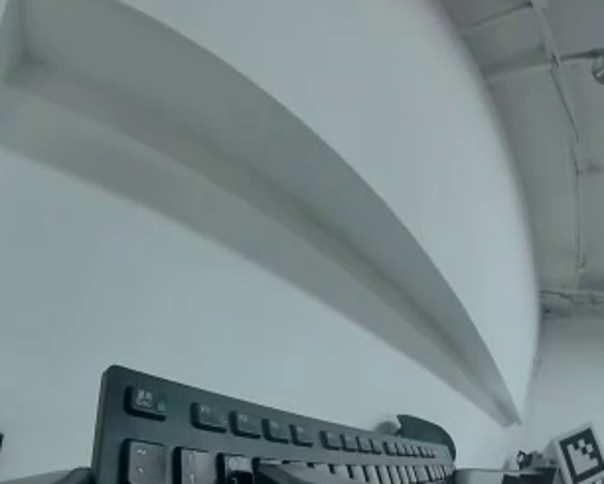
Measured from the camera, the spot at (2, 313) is 23.1 centimeters away.
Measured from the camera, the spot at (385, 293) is 88.8 centimeters away.
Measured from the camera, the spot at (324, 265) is 69.5 centimeters away.
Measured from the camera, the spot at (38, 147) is 29.9 centimeters away.
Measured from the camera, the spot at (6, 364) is 22.0 centimeters away.
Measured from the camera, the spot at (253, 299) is 53.7 centimeters away.
